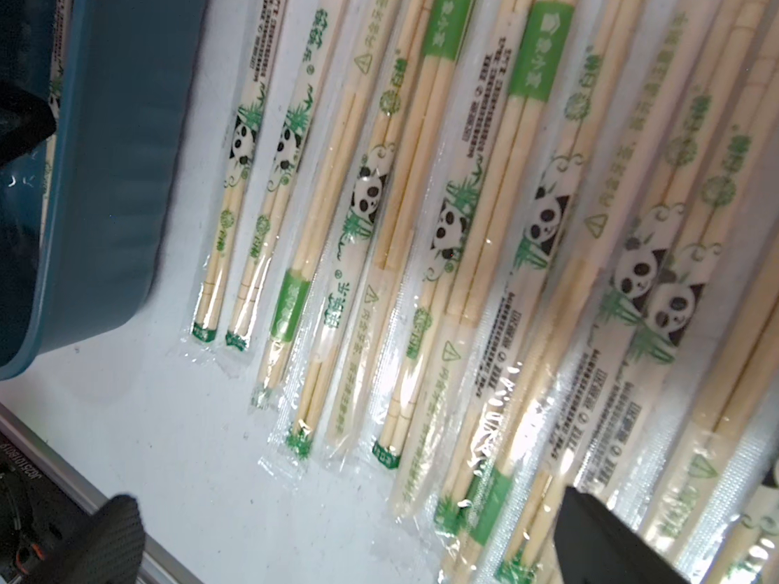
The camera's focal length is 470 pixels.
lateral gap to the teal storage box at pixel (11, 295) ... left 203 mm
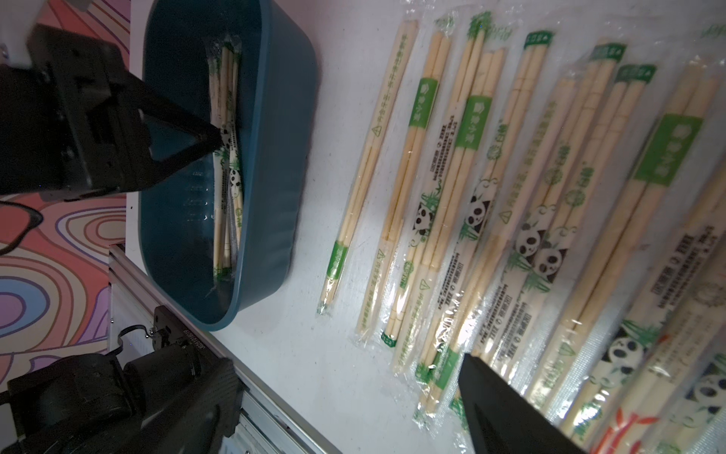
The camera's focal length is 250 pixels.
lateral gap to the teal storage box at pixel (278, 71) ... left 49 mm
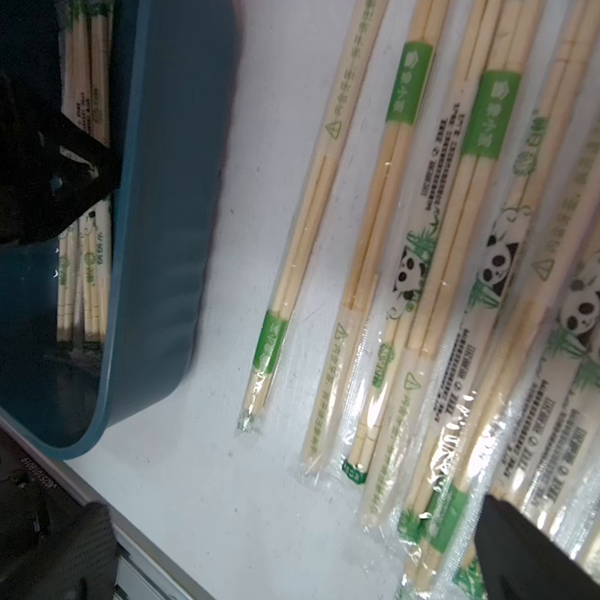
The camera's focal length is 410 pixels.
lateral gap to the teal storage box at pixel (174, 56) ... left 53 mm
